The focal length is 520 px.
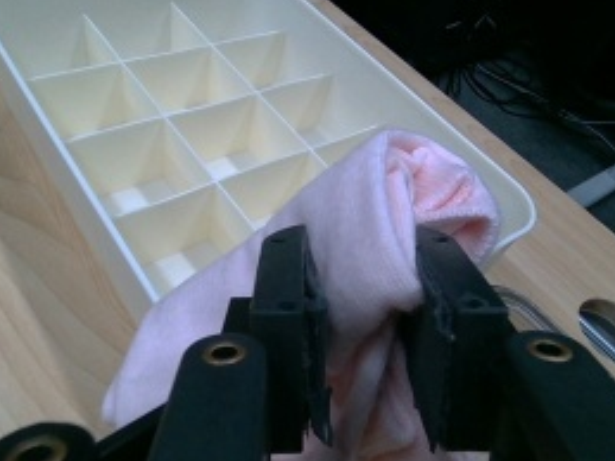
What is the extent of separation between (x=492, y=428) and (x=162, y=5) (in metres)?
0.374

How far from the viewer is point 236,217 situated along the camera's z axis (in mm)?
266

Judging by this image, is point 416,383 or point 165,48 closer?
point 416,383

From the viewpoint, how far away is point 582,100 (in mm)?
1738

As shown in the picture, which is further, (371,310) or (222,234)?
(222,234)

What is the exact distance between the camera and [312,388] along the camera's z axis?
0.077m

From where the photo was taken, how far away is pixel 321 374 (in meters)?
0.082

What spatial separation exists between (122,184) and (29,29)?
11.9 cm

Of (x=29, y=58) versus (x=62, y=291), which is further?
(x=29, y=58)

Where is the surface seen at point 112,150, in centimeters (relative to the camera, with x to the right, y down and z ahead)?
(-10.9, -4.4, 28.9)

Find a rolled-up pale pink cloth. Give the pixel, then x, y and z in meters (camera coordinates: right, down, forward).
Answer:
[366,217], at (0.010, -0.002, 0.085)

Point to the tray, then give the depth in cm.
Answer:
(22, 3), 31.3 cm

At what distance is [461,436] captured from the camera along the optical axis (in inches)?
2.93

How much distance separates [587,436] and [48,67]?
0.381 m

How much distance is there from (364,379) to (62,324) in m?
0.214

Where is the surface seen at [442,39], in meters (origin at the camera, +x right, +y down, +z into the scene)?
(0.413, -0.583, 1.570)

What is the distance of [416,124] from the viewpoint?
0.316 meters

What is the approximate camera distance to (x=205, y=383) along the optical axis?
6.1 cm

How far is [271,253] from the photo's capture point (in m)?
0.089
